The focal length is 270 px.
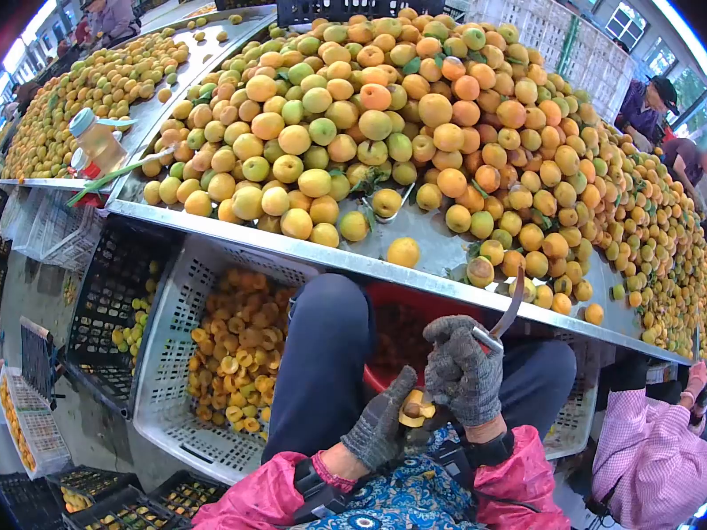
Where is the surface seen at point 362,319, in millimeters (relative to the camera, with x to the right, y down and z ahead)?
(12, 71, 349)

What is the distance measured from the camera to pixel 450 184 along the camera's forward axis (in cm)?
42.4

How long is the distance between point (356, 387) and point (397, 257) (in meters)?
0.19

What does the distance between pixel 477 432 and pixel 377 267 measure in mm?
249

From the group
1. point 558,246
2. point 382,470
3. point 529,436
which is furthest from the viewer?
point 558,246

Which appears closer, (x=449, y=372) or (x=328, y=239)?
(x=449, y=372)

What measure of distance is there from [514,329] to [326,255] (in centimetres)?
51.3

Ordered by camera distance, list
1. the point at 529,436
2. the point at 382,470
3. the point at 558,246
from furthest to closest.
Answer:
the point at 558,246, the point at 382,470, the point at 529,436

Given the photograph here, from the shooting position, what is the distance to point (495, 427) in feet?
0.76

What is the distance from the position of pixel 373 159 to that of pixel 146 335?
614mm

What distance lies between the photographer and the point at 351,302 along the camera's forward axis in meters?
0.34

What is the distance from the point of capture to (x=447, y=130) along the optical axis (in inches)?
15.24

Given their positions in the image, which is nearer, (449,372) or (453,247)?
(449,372)

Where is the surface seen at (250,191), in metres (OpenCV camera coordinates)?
(-0.151, -0.109, 0.370)

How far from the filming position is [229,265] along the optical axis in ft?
2.42

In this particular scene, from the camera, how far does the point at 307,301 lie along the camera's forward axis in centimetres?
33.8

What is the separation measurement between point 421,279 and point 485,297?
108 mm

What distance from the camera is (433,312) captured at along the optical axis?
0.82 metres

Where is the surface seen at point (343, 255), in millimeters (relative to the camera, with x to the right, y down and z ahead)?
(-14, -13, 372)

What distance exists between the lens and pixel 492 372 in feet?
0.73

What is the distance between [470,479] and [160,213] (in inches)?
24.03

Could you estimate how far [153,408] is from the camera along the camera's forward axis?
1.546 ft
